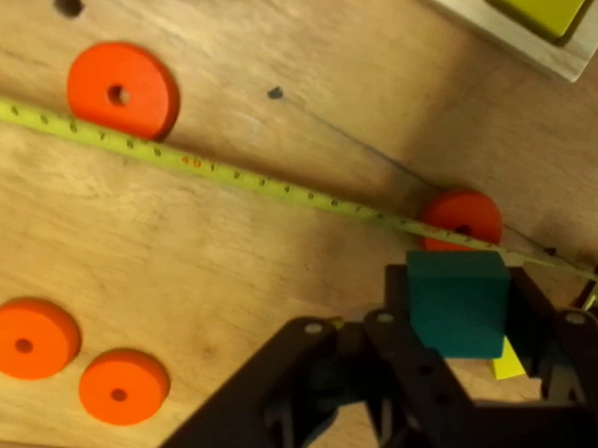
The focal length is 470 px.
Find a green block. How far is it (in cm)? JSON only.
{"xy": [458, 309], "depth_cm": 15.4}
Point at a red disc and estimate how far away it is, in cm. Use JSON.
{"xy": [468, 216], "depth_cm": 20.3}
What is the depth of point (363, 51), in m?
0.184
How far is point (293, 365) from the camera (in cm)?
10.5
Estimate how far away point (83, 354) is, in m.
0.217
